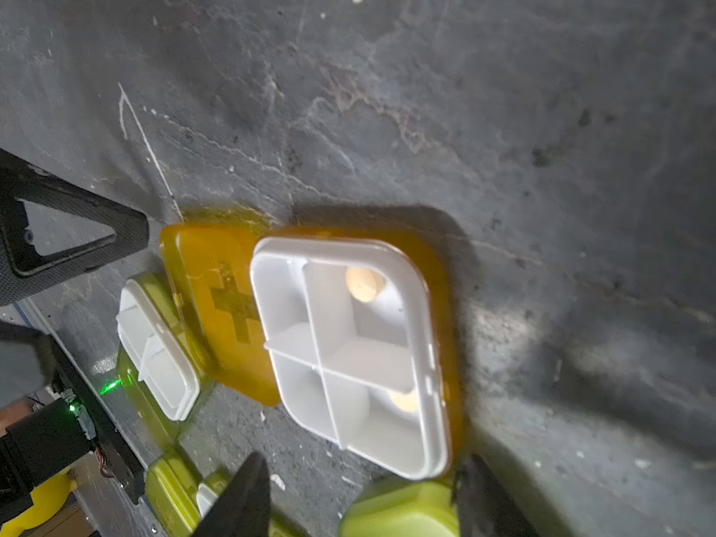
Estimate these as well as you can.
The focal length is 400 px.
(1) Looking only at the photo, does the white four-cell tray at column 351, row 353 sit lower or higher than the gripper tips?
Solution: higher
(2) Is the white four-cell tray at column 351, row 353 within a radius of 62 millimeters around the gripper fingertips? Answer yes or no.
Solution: yes
